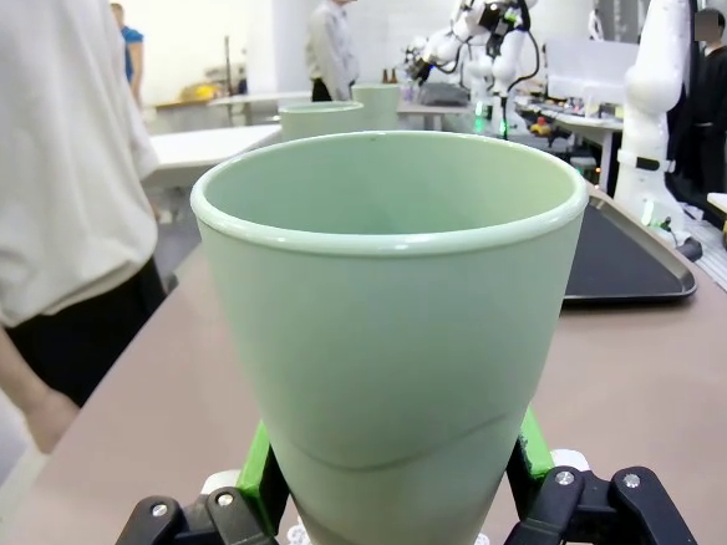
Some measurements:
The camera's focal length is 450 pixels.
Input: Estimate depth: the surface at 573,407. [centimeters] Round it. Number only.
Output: 27
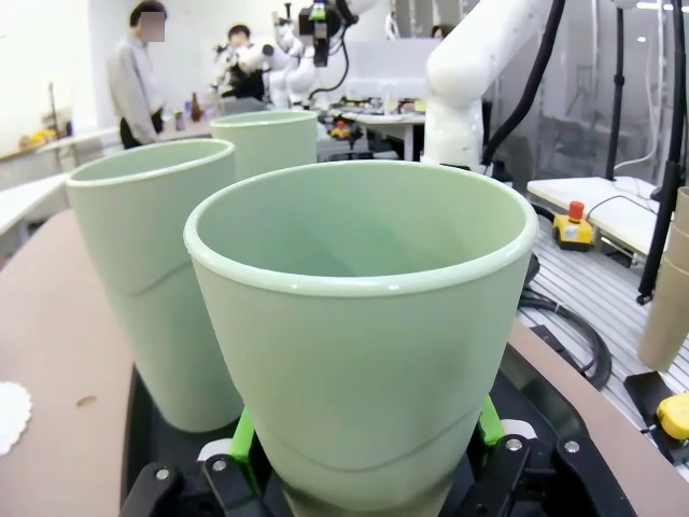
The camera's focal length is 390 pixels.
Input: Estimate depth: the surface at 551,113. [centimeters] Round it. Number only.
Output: 284
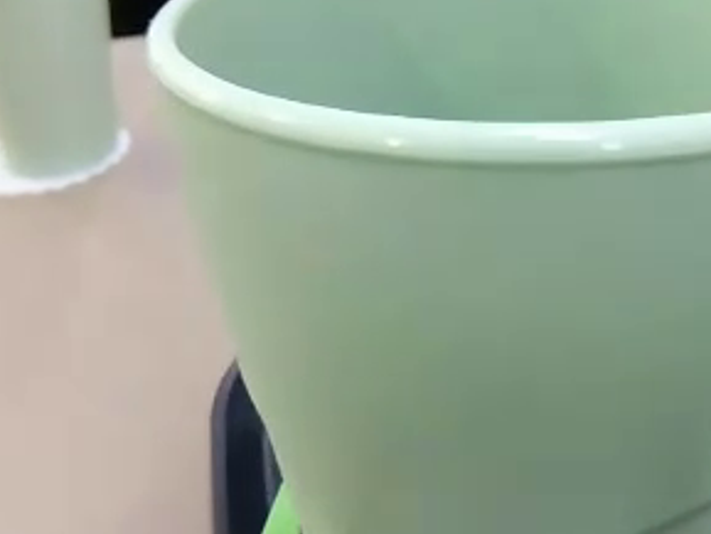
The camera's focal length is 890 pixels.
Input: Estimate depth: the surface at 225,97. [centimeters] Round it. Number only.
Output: 7
